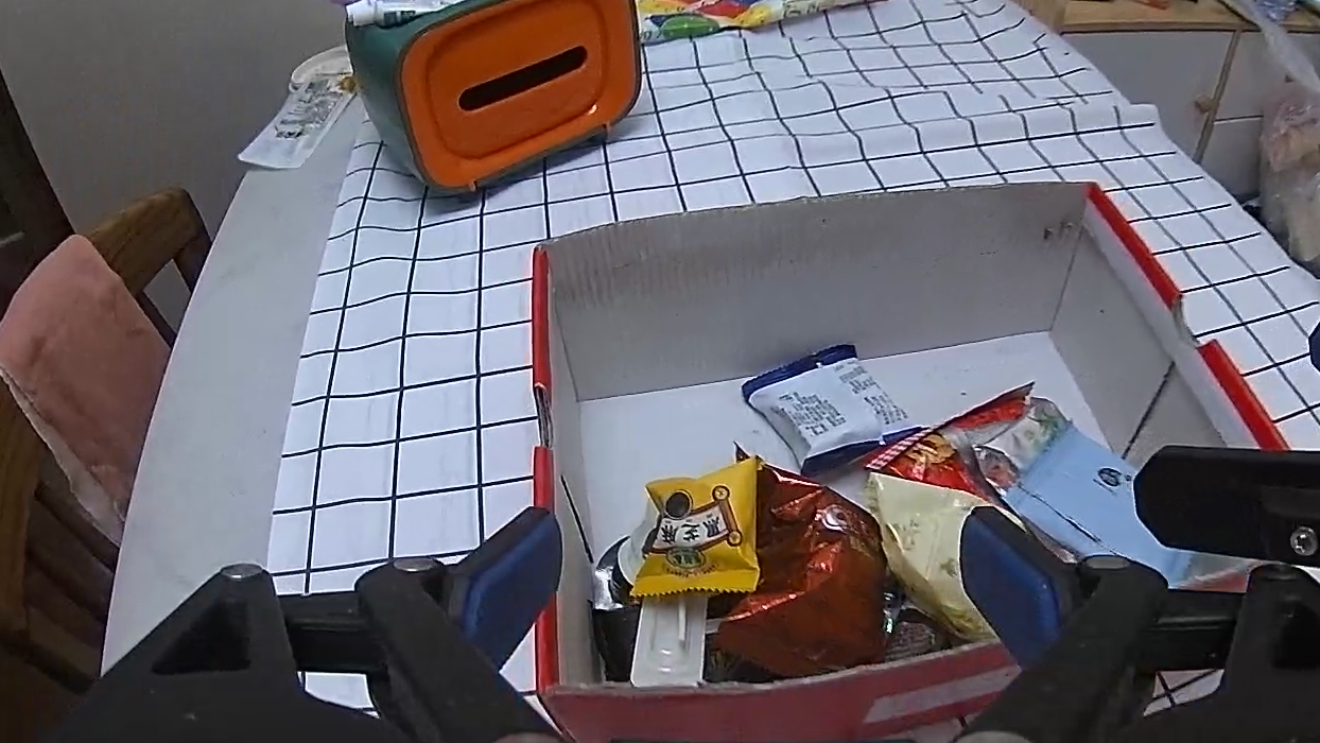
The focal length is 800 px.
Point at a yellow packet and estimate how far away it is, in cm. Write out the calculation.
Position in the image: (696, 545)
Edge pixels: (695, 591), (696, 478)
Size in the image = sqrt((696 - 695)**2 + (591 - 478)**2) = 113 px
Real size ~ 4.3 cm
Distance = focal length * real size / size in the image = 800 * 4.3 / 113 = 30.4 cm
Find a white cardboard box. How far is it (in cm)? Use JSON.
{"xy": [968, 296], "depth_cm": 42.3}
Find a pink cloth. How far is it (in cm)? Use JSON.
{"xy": [77, 353], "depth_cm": 46.5}
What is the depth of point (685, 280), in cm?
38.1
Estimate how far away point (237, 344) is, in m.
0.453
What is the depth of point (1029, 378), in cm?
43.0
